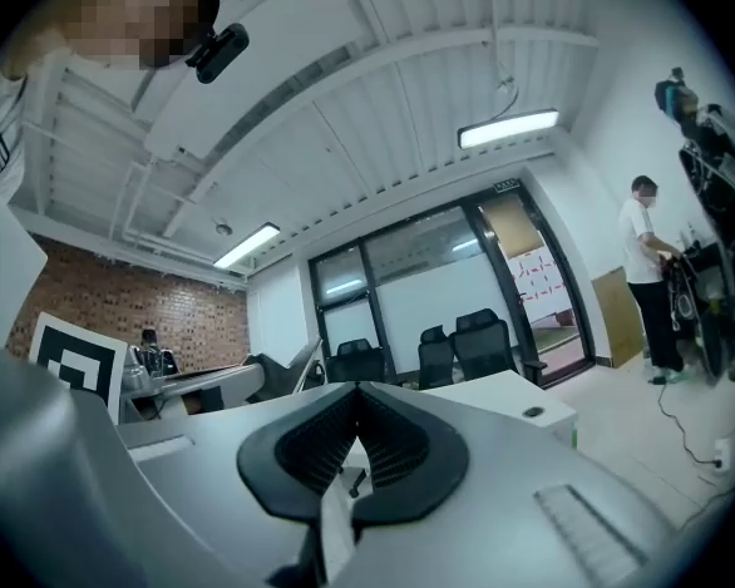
Need depth of the spot at (x=399, y=327) from the camera. Measure in m. Round it. approximately 2.4 meters
How far into the scene is the spot at (x=317, y=325), counting from the camera? Measure in m. Round it. approximately 2.8 meters
Need depth of the spot at (x=433, y=325) from the camera. Measure in m. Round it. approximately 2.3 meters
Who's closer to the camera, the spot at (x=246, y=183) or the spot at (x=412, y=367)? the spot at (x=246, y=183)
Along the viewing direction, how far away is the spot at (x=399, y=376)? Measure in m. Round it. approximately 2.3 meters
Not the pixel distance, the real one: how far is the spot at (x=246, y=183) from the spot at (x=317, y=325)? Measure in m. Round it. approximately 2.1 meters
